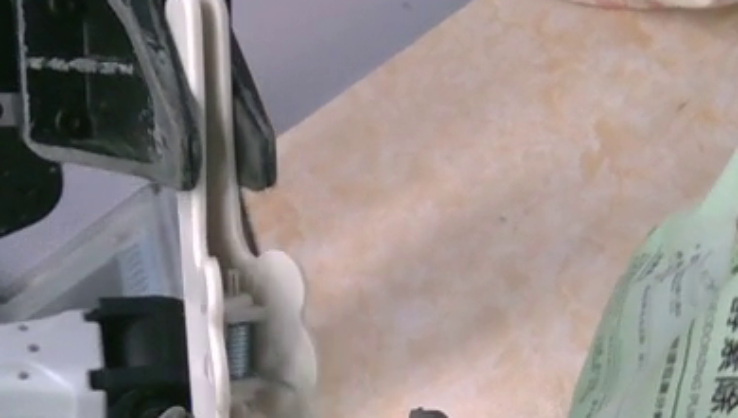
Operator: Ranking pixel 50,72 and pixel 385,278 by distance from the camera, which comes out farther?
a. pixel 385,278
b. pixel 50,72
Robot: a
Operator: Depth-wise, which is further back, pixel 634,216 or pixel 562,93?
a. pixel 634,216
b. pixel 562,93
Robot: b
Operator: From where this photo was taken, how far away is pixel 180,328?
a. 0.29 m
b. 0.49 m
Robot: b
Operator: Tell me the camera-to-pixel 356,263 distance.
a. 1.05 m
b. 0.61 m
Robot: b
